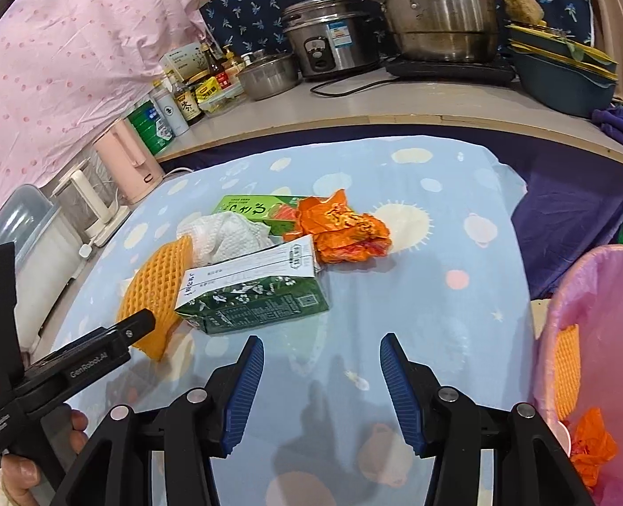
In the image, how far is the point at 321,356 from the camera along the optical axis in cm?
18.8

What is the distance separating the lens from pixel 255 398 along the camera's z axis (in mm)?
178

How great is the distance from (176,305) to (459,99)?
490 millimetres

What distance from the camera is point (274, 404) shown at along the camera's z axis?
17.2 cm

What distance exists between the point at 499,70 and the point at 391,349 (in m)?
0.578

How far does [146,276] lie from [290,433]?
18.3 cm

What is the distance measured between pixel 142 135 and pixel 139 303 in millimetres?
762

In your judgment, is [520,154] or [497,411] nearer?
[497,411]

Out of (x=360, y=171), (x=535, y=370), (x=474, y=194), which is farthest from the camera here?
(x=360, y=171)

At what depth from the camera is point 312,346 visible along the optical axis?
19.6 cm

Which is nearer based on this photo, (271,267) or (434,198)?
(271,267)

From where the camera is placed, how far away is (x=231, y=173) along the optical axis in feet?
1.478

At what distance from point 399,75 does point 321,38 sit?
0.249 m

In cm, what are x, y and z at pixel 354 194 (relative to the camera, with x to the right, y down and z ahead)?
(4.7, -6.4, 29.6)

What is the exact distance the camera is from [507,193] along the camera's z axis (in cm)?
33.1

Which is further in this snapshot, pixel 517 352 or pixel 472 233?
pixel 472 233

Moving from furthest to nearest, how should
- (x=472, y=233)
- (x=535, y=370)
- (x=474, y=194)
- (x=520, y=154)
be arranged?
1. (x=520, y=154)
2. (x=474, y=194)
3. (x=472, y=233)
4. (x=535, y=370)

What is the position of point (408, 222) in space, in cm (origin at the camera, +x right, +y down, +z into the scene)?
(9.1, -2.9, 24.7)

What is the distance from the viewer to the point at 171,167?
72.6 centimetres

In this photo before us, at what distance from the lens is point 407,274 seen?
0.213 meters

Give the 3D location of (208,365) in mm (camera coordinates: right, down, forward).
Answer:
(-88, 93, 209)

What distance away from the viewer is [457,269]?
20.2 cm

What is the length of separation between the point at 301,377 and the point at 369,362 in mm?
49
